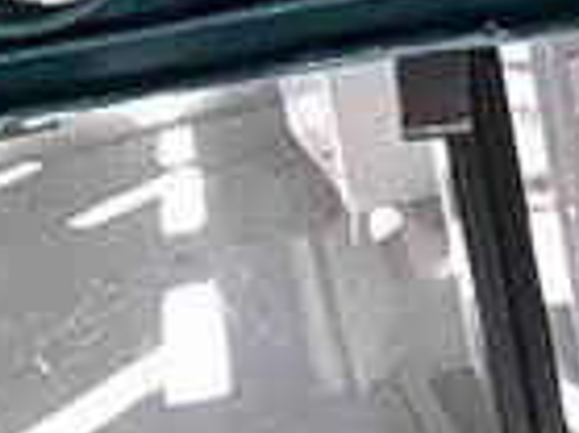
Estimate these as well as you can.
(1) Please tell me whether point (231, 56) or point (489, 122) is farther from the camera.
Solution: Point (489, 122) is further away.
(2) Say the depth of the basket handle @ (318, 18). A rough figure will do.
Solution: 5 inches.
(3) What's the depth of point (181, 2) in this frame? A rough figure will do.
Solution: Depth: 4 inches.
